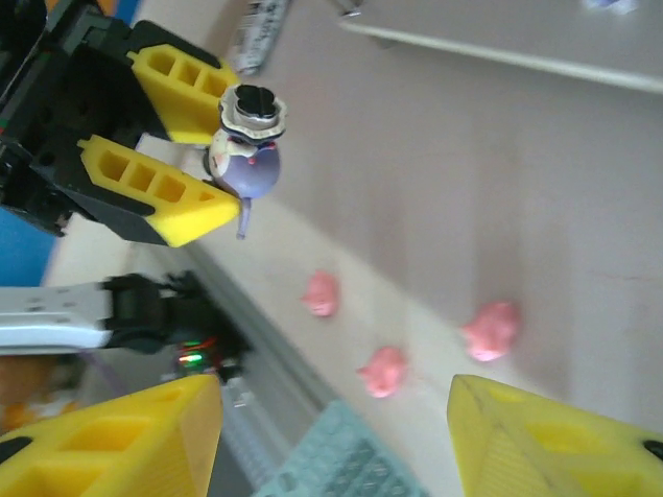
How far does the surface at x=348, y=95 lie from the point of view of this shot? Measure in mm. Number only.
472
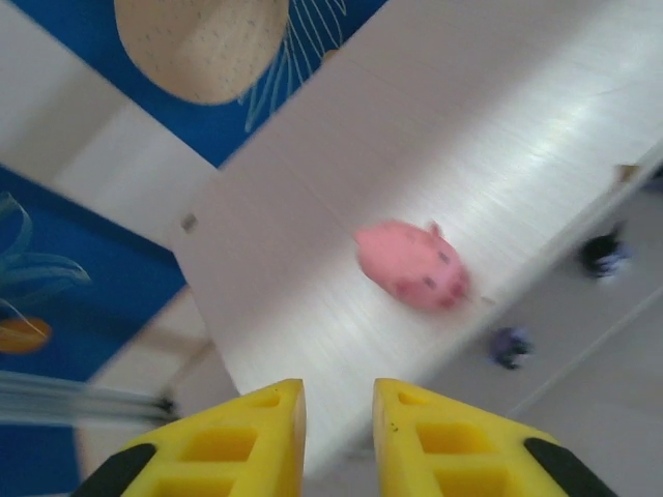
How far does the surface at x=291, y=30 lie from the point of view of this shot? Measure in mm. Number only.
440
